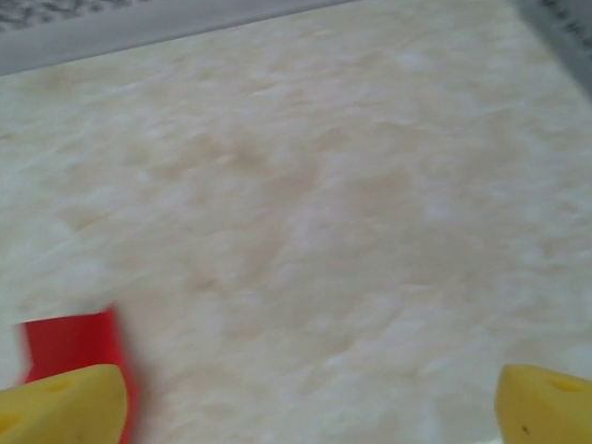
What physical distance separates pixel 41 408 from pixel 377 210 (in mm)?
310

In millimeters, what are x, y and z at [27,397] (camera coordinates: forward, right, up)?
(75, -47, -31)

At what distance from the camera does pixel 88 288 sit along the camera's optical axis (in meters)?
0.35

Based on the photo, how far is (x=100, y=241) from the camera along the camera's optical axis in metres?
0.37

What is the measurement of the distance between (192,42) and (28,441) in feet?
1.68

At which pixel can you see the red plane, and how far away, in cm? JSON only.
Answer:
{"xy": [72, 340], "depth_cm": 31.0}

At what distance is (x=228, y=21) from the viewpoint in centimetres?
53.2

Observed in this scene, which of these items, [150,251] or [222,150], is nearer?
[150,251]

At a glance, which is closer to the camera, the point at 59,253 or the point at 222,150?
the point at 59,253

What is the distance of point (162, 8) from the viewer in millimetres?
509

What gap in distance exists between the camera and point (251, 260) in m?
0.34

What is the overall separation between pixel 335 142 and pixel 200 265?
0.17 meters

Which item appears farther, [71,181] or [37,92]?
[37,92]

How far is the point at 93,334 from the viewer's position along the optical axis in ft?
1.04

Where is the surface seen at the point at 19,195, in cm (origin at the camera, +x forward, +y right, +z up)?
(40.5, -26.1, 2.5)

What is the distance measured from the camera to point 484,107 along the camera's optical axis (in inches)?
16.09

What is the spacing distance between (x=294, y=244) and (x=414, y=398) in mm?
146

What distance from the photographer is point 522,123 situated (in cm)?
39.3
